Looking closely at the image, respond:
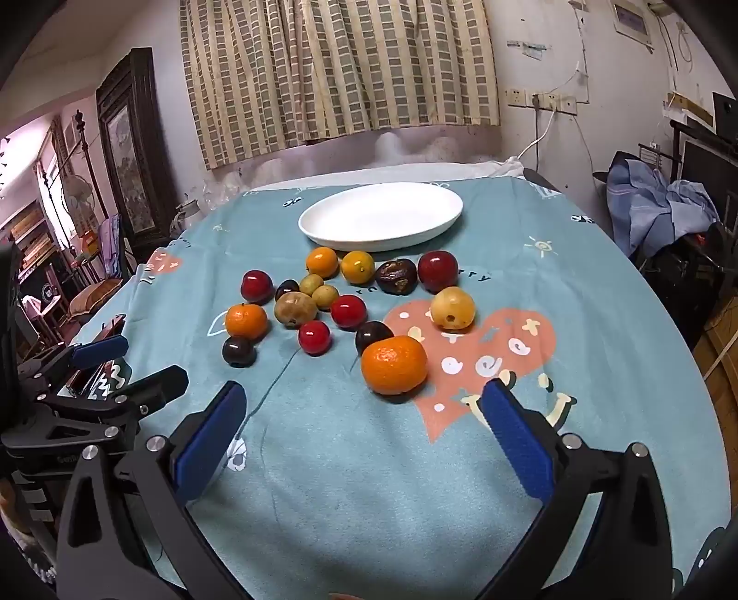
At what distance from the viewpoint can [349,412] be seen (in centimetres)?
18.6

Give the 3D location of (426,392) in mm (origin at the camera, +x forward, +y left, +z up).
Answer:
(190, -43, -64)

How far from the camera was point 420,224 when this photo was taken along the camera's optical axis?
41.1cm

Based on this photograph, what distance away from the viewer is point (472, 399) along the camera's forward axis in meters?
0.175

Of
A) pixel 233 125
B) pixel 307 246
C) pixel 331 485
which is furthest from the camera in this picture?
pixel 233 125

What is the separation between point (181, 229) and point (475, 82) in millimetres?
1352

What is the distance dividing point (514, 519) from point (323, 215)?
488 mm

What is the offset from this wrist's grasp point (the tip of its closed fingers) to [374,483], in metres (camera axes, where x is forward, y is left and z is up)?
(0.012, -0.004, -0.069)

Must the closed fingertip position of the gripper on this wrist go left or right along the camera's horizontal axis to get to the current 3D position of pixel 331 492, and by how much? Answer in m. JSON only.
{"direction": "left", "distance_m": 0.021}

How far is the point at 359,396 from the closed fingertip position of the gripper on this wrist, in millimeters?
74

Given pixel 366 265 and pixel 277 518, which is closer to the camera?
pixel 277 518

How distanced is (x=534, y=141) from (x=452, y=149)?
0.382m

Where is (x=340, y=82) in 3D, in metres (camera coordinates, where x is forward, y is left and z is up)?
(0.869, 0.100, 0.865)

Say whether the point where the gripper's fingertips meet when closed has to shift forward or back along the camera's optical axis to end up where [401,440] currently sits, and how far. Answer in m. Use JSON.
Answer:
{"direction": "forward", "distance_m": 0.034}

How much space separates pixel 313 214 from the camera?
0.466m

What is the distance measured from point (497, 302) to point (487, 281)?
3.5cm

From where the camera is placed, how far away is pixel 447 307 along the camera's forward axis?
0.748ft

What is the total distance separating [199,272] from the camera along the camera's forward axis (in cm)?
41.0

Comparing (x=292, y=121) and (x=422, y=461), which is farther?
(x=292, y=121)

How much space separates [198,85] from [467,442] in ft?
5.689

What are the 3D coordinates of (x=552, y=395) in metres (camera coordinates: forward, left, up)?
(0.151, -0.123, -0.062)

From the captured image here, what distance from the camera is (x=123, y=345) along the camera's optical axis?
0.173 metres

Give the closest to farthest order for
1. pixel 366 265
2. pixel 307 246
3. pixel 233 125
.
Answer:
1. pixel 366 265
2. pixel 307 246
3. pixel 233 125

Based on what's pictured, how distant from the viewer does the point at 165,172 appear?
1.268 meters

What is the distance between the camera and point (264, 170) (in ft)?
4.244

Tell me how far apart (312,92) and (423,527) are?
1273mm

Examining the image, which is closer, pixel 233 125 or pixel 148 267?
pixel 148 267
